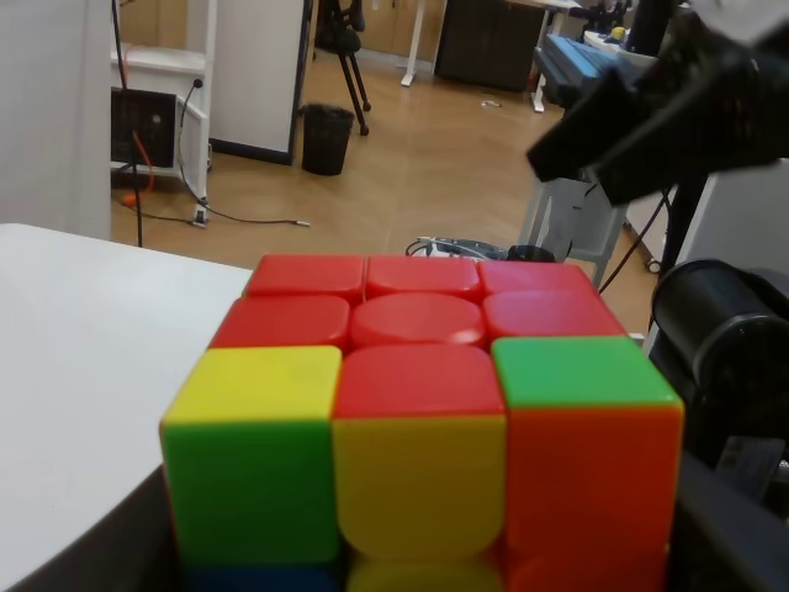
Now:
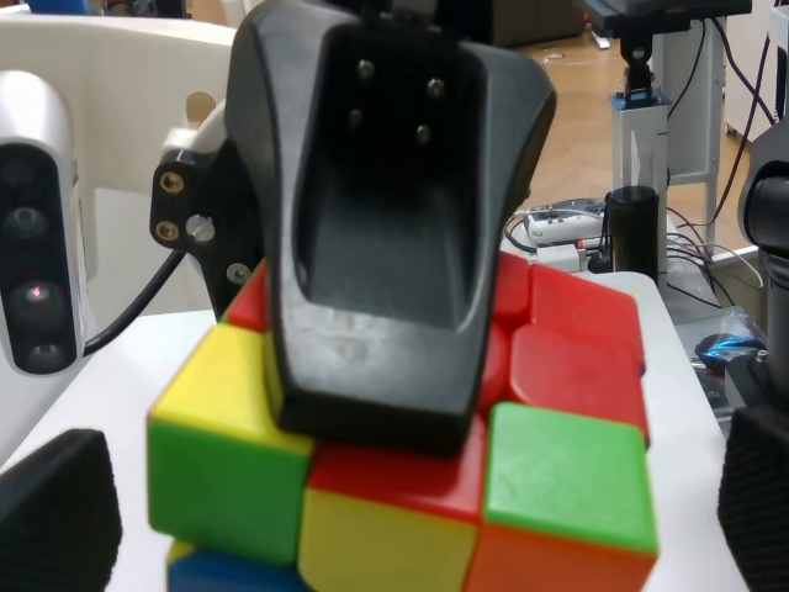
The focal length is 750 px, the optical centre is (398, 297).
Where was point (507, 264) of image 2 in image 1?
moved
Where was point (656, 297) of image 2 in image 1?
hidden
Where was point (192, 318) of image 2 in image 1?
[73, 242]
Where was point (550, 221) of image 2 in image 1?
[451, 255]
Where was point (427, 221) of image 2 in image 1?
moved
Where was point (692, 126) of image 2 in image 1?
[600, 209]
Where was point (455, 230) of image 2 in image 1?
moved
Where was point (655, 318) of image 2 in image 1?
hidden
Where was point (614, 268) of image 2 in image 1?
hidden
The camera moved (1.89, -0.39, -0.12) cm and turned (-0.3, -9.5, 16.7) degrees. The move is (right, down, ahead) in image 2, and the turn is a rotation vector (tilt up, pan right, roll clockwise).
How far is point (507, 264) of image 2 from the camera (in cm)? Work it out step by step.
Match in image 1: it moved, so can't triangulate
Depth ≈ 11.3 cm
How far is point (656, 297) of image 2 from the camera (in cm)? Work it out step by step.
Match in image 1: hidden, so can't triangulate
Depth ≈ 72.6 cm
